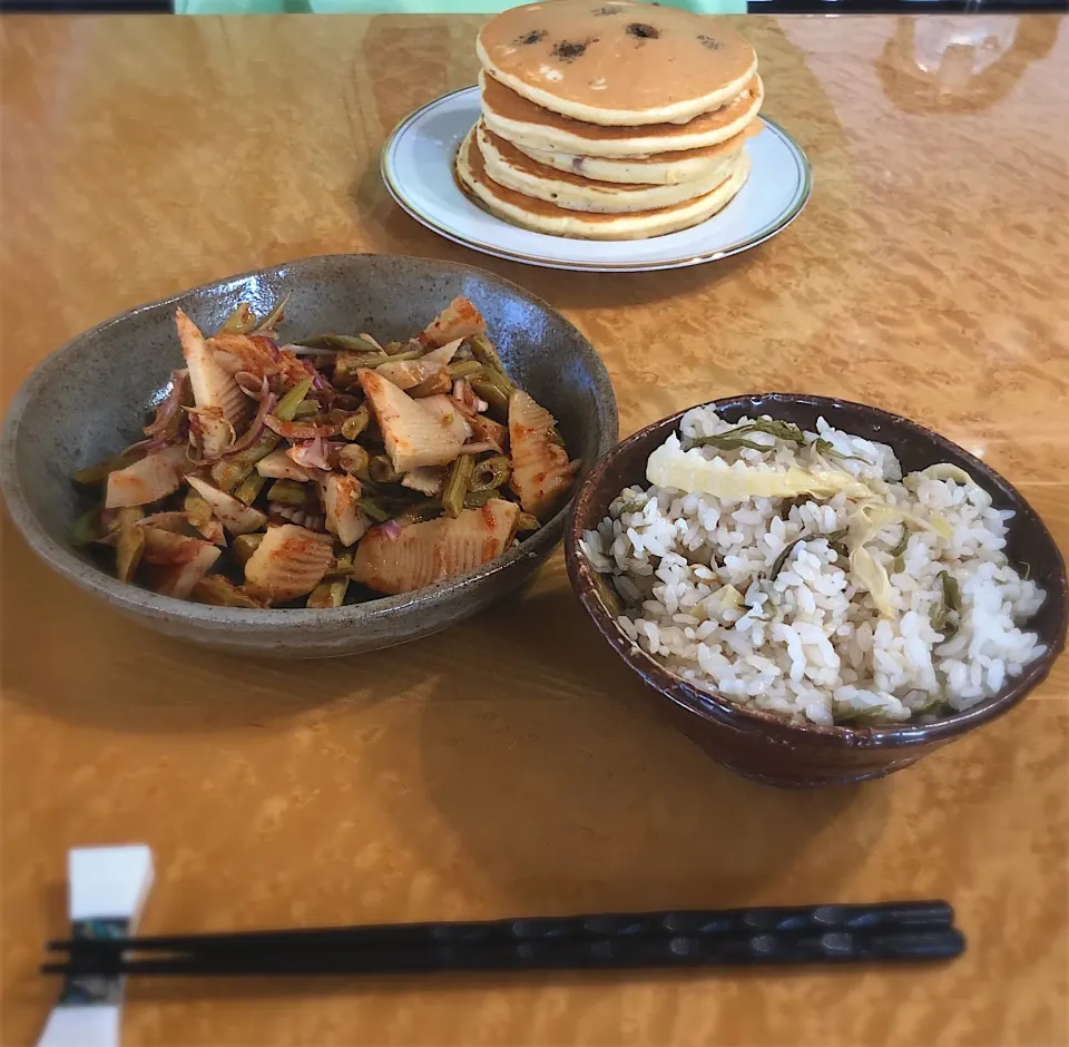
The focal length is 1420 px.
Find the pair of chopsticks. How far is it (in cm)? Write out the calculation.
Position in the image: (549, 941)
Endpoints: (41, 968), (957, 935)
Span in the image = √((957 − 41)² + (968 − 935)²) = 917 px
True span ≈ 23.4 cm
Depth = focal length × true span / span in the image = 1420 × 23.4 / 917 = 36.2 cm
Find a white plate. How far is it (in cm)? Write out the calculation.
Position in the image: (504, 241)
Endpoints: (384, 180), (792, 221)
Span in the image = √((792 − 384)² + (221 − 180)²) = 410 px
True span ≈ 17.2 cm
Depth = focal length × true span / span in the image = 1420 × 17.2 / 410 = 59.6 cm
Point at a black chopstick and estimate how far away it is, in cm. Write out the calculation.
Position in the image: (550, 956)
Endpoints: (42, 969), (958, 942)
Span in the image = √((958 − 42)² + (969 − 942)²) = 916 px
True span ≈ 23.3 cm
Depth = focal length × true span / span in the image = 1420 × 23.3 / 916 = 36.1 cm
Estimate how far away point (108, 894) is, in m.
0.37
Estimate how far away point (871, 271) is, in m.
0.60
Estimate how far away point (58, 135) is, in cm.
67.1
